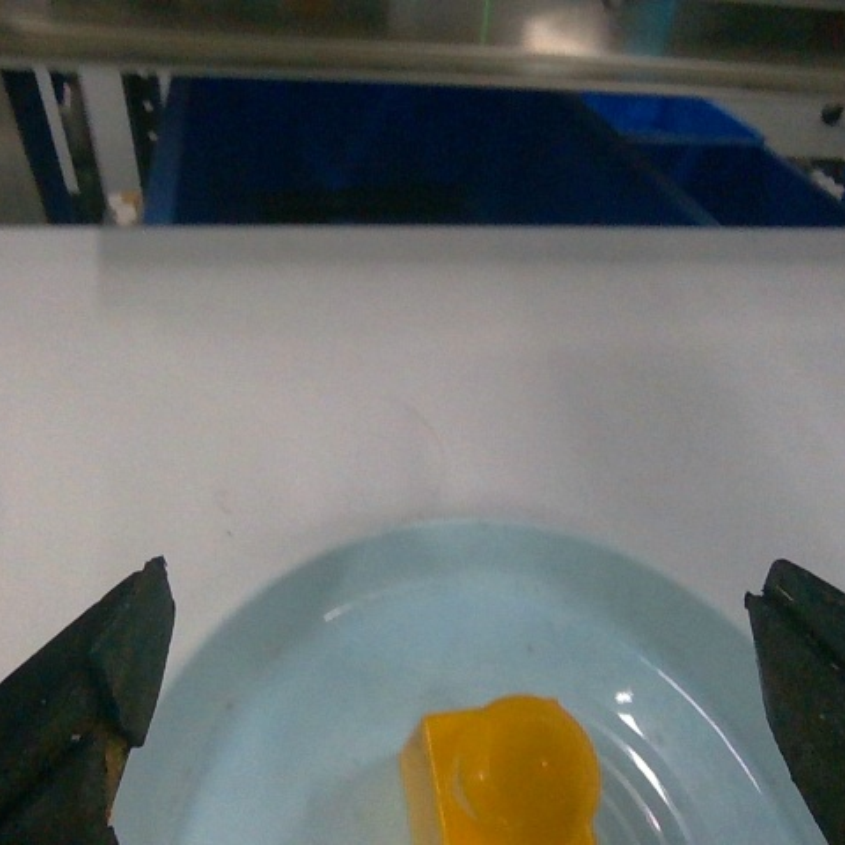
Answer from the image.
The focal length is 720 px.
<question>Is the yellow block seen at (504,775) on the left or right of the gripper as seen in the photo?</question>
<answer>right</answer>
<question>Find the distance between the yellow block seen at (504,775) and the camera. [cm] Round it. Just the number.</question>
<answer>13</answer>
